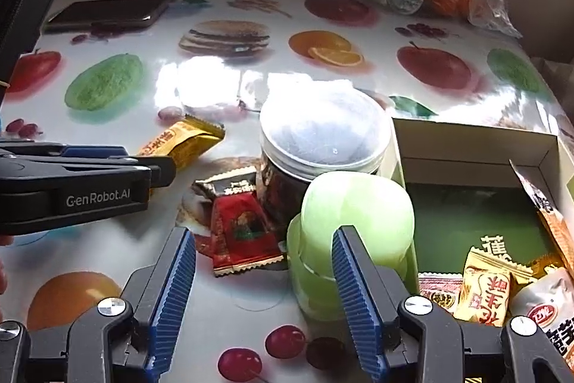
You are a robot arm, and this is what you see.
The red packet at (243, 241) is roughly thirty-two millimetres across.
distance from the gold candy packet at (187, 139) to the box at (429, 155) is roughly one hundred sixty-five millimetres
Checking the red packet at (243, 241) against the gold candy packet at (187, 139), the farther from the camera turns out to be the gold candy packet.
